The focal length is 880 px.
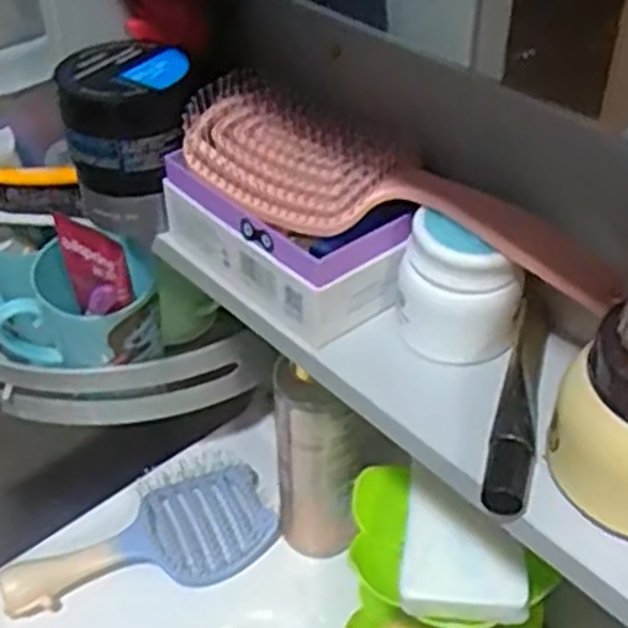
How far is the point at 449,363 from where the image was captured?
0.40 m

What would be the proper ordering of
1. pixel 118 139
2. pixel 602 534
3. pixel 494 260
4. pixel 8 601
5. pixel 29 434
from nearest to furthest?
pixel 602 534, pixel 494 260, pixel 118 139, pixel 8 601, pixel 29 434

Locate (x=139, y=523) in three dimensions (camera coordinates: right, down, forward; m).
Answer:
(-0.126, 0.151, 0.637)

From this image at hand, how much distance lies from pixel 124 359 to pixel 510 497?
0.34 metres

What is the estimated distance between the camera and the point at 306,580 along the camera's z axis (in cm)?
62.6

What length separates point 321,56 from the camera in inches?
18.01

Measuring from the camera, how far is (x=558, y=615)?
595 millimetres

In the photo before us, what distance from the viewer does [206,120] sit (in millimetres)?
444

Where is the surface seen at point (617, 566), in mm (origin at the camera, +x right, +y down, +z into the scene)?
(113, 94, 330)

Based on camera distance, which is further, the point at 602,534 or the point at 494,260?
the point at 494,260

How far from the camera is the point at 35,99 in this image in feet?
2.03

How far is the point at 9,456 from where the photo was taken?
0.81 meters

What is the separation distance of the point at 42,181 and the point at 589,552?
17.20 inches

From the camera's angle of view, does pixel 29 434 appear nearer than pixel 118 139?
No

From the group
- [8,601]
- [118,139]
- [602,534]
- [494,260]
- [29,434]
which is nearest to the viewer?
[602,534]

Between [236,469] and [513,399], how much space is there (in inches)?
13.97

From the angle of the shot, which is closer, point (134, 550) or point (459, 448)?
point (459, 448)

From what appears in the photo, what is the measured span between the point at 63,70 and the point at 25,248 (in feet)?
0.65

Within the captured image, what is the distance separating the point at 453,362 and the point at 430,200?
7.4 centimetres

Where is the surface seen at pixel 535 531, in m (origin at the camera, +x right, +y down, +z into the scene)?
(0.085, 0.084, 0.343)

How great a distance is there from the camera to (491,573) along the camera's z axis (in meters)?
0.44

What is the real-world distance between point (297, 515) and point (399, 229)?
0.882ft

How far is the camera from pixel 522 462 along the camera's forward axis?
0.34 m
